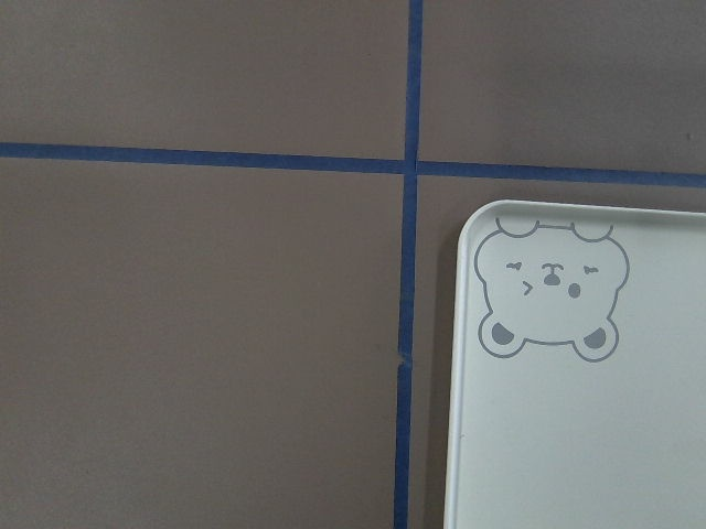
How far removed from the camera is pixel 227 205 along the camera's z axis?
356 mm

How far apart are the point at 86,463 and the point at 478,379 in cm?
27.5

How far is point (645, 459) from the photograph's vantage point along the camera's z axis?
36.7 cm

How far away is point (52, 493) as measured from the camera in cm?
34.7

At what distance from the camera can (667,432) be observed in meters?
0.369

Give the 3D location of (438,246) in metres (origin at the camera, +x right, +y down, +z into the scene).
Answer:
(0.060, -0.015, 0.364)

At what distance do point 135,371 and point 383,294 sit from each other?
0.179 meters

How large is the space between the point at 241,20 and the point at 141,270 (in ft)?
0.615

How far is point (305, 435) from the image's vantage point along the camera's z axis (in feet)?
1.172

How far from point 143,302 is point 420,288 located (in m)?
0.192

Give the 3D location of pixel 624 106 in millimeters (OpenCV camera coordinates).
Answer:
(198, -118, 373)

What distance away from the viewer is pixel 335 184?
0.361 metres

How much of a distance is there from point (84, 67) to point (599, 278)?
390 millimetres

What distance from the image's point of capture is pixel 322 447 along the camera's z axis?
358 millimetres

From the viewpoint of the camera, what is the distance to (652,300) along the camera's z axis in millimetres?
370

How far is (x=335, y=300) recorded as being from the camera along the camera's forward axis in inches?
14.16

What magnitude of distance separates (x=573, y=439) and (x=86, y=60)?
1.414 feet

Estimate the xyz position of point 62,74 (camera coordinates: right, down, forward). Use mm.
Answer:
(-200, -133, 351)
